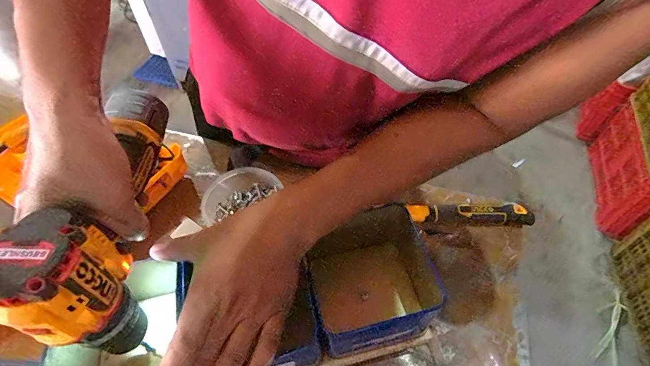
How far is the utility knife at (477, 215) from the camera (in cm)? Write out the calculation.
Opposite edges: (408, 214), (534, 214)
Real size across the view ≈ 19.9 cm
Apparent size = 534 - 408 = 126 px
Focal length ≈ 350 px
Depth = focal length × real size / apparent size = 350 × 19.9 / 126 = 55.3 cm
